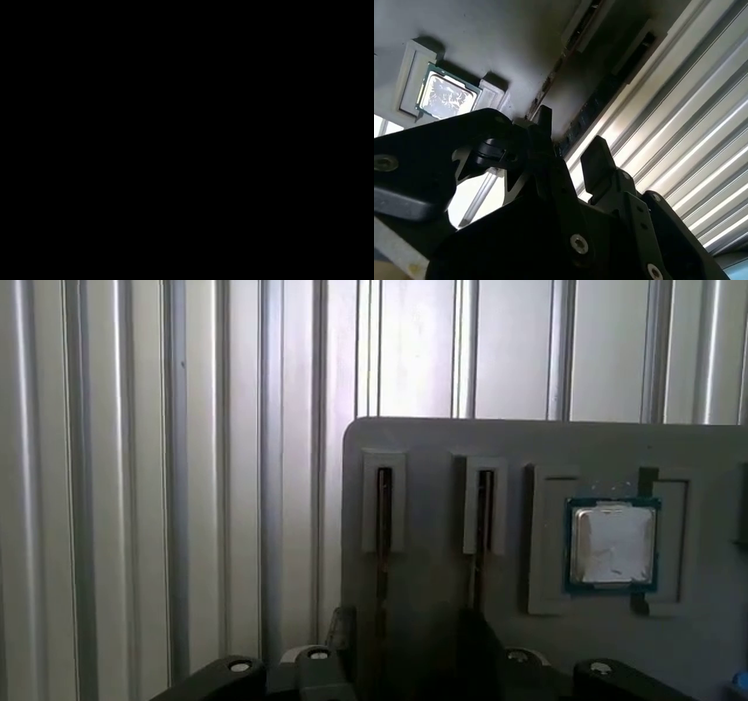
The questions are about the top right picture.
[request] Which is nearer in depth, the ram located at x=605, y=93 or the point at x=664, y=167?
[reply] ram located at x=605, y=93
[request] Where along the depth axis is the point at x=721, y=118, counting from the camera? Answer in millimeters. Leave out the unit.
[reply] 190
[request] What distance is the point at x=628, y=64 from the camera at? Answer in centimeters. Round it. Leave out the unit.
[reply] 14
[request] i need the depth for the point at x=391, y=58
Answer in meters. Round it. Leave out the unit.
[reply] 0.15
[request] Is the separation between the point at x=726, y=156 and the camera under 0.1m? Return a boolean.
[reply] False
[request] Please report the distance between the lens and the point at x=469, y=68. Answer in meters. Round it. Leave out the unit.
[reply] 0.16
